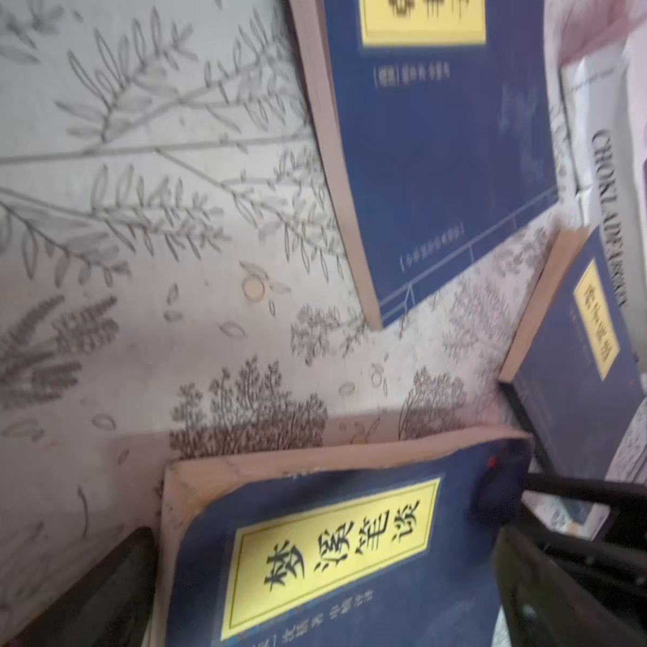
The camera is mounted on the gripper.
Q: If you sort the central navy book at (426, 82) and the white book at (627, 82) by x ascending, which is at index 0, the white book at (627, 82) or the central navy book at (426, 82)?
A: the central navy book
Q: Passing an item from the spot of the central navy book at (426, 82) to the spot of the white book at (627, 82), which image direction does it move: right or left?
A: right
